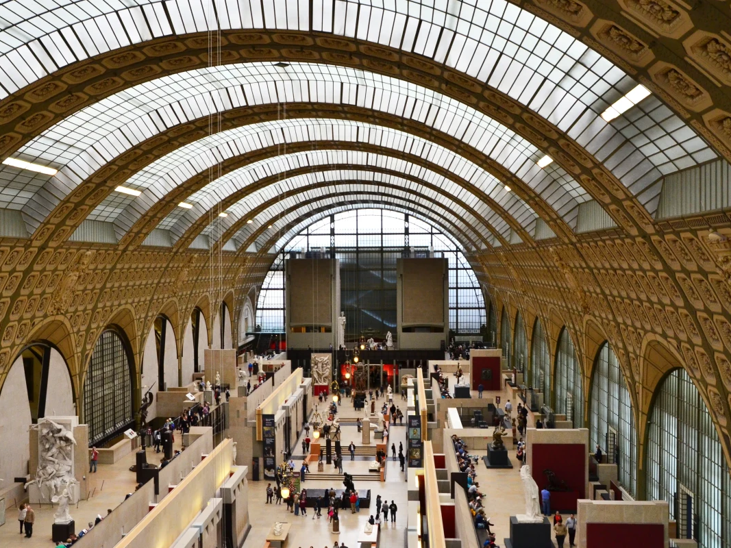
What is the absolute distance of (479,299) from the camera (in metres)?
79.1

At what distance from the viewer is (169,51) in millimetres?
20722

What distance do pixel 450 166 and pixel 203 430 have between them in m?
17.8

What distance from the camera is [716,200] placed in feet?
50.3

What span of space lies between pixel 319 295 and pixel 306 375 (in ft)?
26.4

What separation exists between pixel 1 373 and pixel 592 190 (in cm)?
2482

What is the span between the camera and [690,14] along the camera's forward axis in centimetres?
1048

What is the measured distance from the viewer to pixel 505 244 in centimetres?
4289

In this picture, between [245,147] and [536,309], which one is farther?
[536,309]

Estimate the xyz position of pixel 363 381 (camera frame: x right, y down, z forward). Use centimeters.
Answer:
(-20, 1028, 6938)

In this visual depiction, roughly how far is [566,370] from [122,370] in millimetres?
26655

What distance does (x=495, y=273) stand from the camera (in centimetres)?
5874

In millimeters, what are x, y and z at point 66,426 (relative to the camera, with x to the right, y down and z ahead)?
(-11645, 5928, 28123)

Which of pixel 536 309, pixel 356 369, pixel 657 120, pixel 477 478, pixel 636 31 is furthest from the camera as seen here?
pixel 356 369

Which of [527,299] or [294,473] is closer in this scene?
[294,473]

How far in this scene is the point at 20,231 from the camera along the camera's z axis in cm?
2698

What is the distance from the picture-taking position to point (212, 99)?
27860mm

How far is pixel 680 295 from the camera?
19768 millimetres

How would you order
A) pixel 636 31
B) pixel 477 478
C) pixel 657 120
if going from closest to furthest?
pixel 636 31 → pixel 657 120 → pixel 477 478

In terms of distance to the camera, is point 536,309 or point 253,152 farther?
point 536,309

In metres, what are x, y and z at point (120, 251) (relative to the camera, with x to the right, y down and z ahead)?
(-12.40, -1.16, 36.71)

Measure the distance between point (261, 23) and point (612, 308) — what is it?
54.1 ft

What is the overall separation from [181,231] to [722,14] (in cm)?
3746
